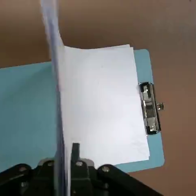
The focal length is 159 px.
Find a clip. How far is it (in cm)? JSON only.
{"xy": [149, 108], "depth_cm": 29.0}
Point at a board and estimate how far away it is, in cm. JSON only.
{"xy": [16, 110], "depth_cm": 27.8}
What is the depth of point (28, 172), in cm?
10.4
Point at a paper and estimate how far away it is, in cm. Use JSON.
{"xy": [102, 101], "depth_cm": 28.5}
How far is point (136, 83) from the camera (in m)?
0.289
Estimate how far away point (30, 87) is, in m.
0.279
